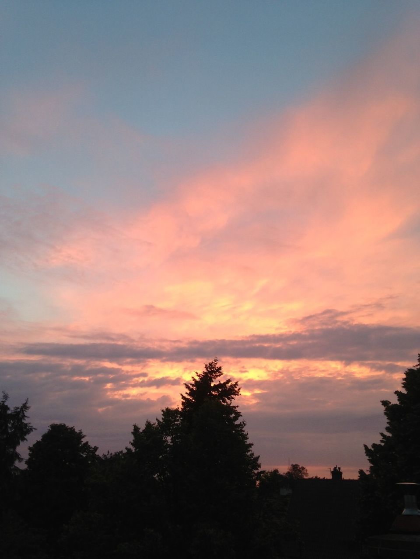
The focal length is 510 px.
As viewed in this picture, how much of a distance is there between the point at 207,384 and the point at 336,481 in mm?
22421

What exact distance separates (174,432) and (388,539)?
2171cm

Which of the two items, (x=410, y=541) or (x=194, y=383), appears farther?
(x=194, y=383)

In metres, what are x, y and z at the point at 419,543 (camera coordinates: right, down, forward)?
(4.32, 5.43, 10.55)

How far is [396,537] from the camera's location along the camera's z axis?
1100 cm

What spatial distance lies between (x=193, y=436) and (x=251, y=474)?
4107mm

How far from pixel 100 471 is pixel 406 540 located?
25692mm

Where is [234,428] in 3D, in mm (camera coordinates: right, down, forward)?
(1488, 9158, 31422)

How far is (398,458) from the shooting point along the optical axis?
1236 inches

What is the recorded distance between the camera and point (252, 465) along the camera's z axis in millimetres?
30703

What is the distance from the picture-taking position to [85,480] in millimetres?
32406

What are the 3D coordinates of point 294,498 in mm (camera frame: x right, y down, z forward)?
(9698, 25214, 59031)

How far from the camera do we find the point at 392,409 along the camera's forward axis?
112ft

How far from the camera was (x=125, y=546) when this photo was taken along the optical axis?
2562 centimetres

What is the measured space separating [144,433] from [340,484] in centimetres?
3691

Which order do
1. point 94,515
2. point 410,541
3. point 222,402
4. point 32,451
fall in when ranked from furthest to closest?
point 32,451 → point 222,402 → point 94,515 → point 410,541

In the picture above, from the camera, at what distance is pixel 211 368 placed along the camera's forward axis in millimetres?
51188

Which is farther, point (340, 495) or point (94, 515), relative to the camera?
point (340, 495)

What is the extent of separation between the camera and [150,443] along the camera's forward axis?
30047mm

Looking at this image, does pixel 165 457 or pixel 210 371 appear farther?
pixel 210 371

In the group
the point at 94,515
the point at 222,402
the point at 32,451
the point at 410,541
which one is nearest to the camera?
the point at 410,541

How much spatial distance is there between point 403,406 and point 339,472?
4392cm

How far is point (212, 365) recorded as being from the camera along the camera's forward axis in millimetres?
51344
